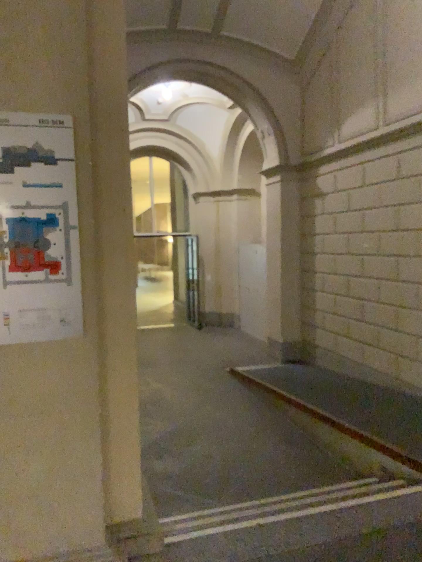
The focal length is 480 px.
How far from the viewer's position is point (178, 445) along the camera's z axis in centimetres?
466

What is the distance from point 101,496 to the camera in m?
2.06

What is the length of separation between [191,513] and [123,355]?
49.1 inches

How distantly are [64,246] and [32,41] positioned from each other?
796mm

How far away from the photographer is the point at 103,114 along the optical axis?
2.07 meters

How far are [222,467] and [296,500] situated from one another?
46.7 inches

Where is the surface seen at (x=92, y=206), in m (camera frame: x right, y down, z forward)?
(-0.51, -0.31, 2.03)

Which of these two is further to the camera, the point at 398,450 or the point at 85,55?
the point at 398,450

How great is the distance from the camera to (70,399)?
6.49 feet

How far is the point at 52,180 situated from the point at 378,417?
3.70 metres

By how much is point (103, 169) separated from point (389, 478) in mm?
2869

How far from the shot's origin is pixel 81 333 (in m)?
1.96

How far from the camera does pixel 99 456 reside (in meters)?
2.03

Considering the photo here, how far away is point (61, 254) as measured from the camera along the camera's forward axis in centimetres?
192

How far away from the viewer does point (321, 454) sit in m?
4.28

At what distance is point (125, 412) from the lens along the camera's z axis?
2184 mm

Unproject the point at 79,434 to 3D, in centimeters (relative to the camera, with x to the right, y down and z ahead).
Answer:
(-56, 65, 200)

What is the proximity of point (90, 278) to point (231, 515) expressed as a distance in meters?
1.73

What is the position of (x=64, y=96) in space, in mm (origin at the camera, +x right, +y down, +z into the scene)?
(-587, -725, 1884)

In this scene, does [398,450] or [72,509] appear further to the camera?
[398,450]
